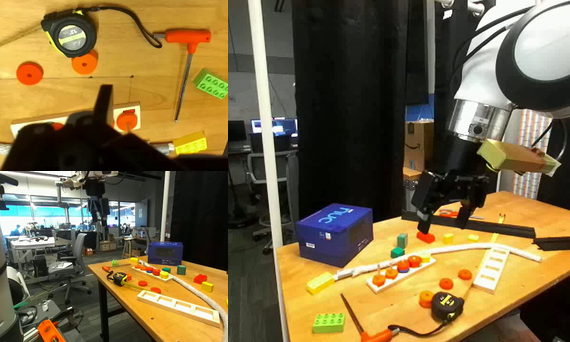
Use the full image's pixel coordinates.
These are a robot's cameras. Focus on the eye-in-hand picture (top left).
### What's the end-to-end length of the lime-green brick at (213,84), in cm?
Around 6.8 cm long.

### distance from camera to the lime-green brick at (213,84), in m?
Roughly 0.480 m from the viewpoint.

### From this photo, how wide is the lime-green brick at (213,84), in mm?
roughly 37 mm

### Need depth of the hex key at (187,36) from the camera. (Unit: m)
Roughly 0.423 m from the viewpoint.

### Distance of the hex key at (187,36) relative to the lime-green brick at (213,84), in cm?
It's about 11.4 cm.

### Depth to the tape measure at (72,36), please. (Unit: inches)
14.2 in.

